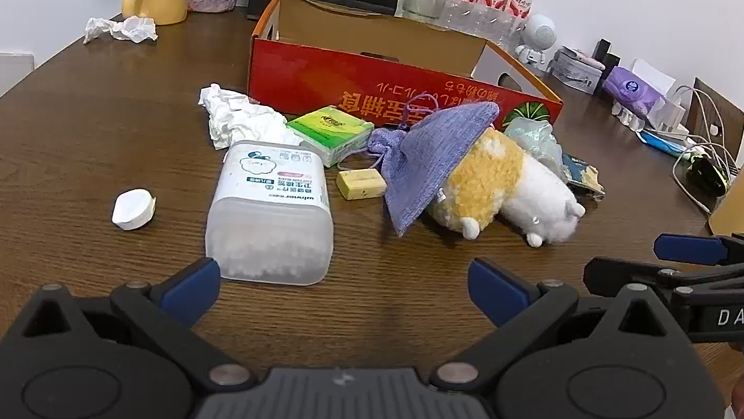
Q1. Which direction would be a mistaken instruction for sliding from the white tissue near (x=136, y=28) over to the squat white plastic bottle near (x=269, y=221) in this image, left or right?
A1. Left

Q2. If the squat white plastic bottle near (x=269, y=221) gets picked up only if it is not farther from the camera than the white tissue near (x=136, y=28), does the squat white plastic bottle near (x=269, y=221) get picked up?
A2. Yes

Q3. If the small yellow block near (x=362, y=183) were shoved straight away from the white tissue near (x=136, y=28), which way would it slide in the camera's view, left or right?
A3. Right

Q4. Using the usual image convention with the origin at the top-left corner, which has a greater row index: the white tissue near (x=136, y=28) or the squat white plastic bottle near (x=269, y=221)?
A4. The squat white plastic bottle

Q5. In a coordinate system for this image where y increases upward, would the white tissue near (x=136, y=28) get a higher y value than the small yellow block near (x=362, y=183)?
A5. Yes

